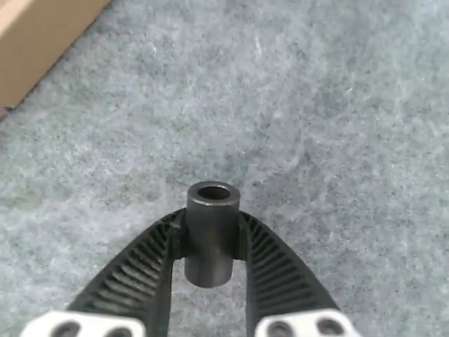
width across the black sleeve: 18 millimetres
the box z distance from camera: 114 millimetres
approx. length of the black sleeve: 41 millimetres
